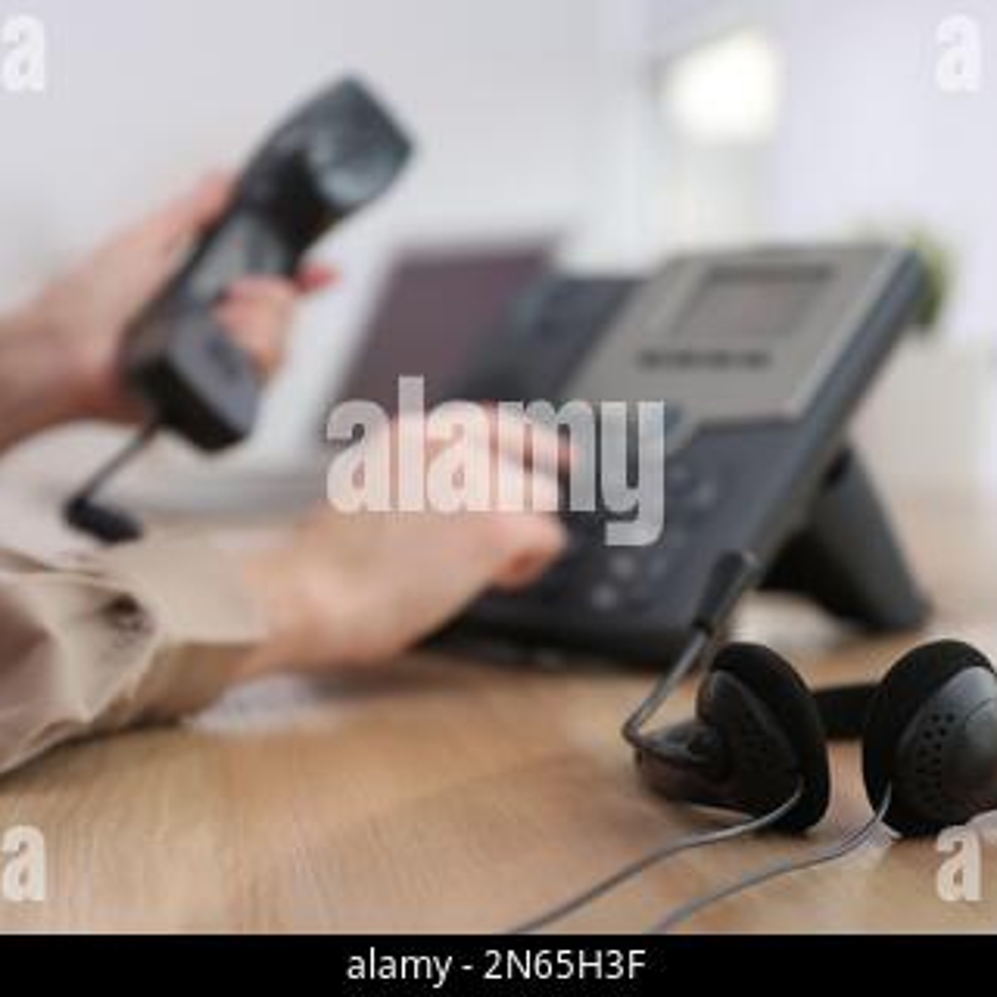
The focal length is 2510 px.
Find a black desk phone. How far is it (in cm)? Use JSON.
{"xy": [727, 440], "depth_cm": 96.7}
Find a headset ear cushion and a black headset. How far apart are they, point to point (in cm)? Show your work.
Headset ear cushion: at (789, 718), depth ~ 71.0 cm
Black headset: at (895, 730), depth ~ 70.0 cm
Gap across the image ~ 2.8 cm
Depth gap = 71.0 - 70.0 = 1.0 cm
Total distance = sqrt(gap across the image**2 + depth gap**2) = sqrt(2.8**2 + 1.0**2) = 3.0 cm
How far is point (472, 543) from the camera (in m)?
0.912
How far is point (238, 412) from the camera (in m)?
1.150
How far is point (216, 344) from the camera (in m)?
1.141
